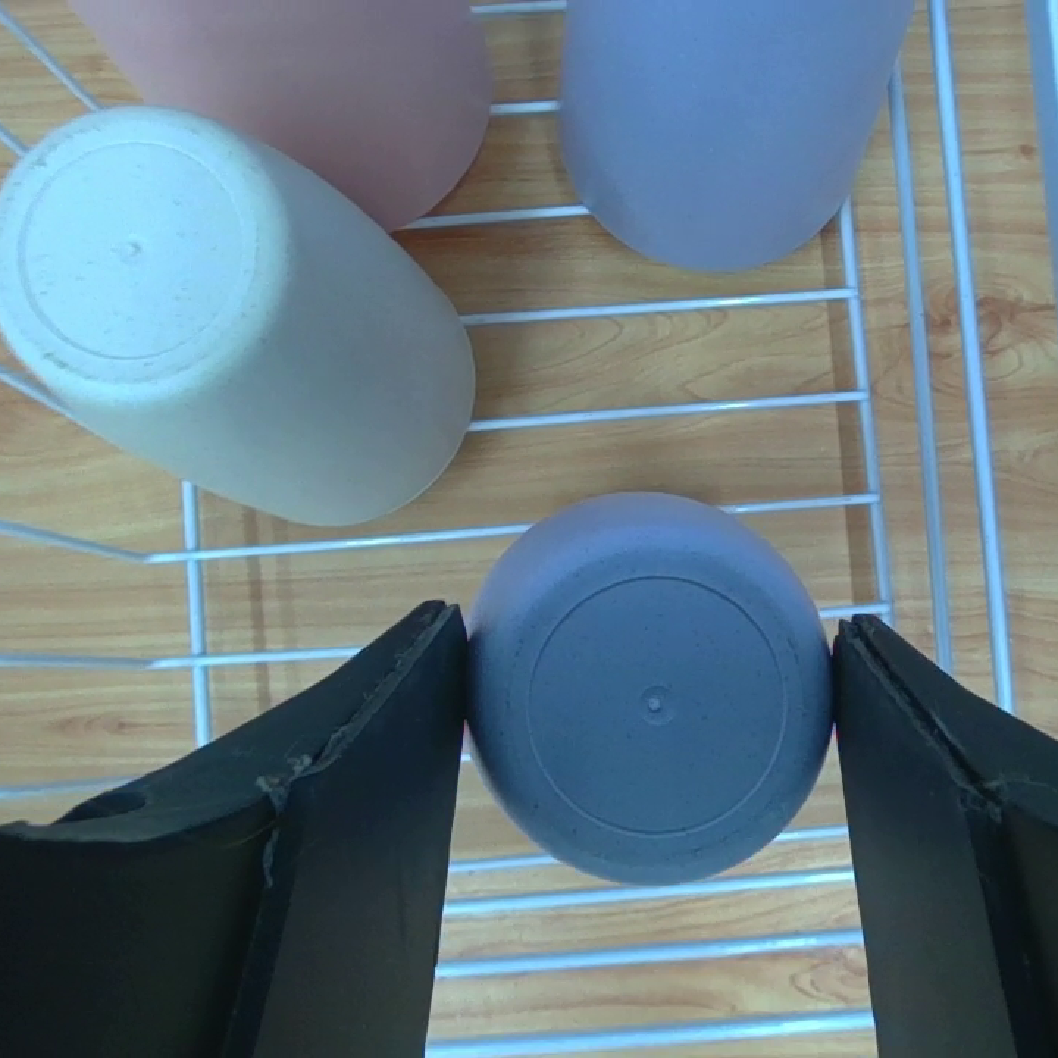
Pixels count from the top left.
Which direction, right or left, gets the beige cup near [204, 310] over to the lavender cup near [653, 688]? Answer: Right.
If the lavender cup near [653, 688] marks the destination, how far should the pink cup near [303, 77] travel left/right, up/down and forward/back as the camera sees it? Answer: Right 7.3 cm, down 11.6 cm and back 5.9 cm.
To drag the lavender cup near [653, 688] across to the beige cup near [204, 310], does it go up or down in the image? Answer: Up.
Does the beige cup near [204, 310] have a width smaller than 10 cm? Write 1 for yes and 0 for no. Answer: 1
